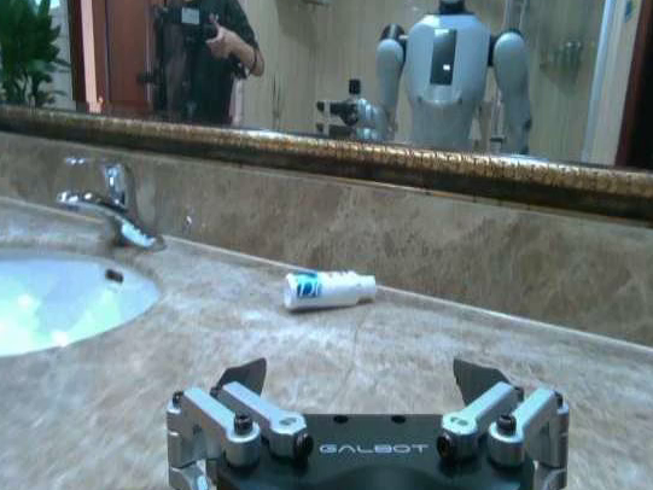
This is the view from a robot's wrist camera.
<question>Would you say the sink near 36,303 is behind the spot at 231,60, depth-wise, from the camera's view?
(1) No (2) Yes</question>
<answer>(1) No</answer>
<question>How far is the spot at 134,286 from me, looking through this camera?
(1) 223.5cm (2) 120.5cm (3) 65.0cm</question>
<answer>(3) 65.0cm</answer>
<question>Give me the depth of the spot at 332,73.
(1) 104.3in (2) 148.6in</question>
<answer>(1) 104.3in</answer>
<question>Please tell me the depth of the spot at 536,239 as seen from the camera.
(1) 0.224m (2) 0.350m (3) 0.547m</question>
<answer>(3) 0.547m</answer>
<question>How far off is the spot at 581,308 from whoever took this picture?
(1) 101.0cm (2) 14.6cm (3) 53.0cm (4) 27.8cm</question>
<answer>(3) 53.0cm</answer>
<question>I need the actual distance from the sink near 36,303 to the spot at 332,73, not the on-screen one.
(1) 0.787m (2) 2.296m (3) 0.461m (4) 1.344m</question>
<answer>(2) 2.296m</answer>
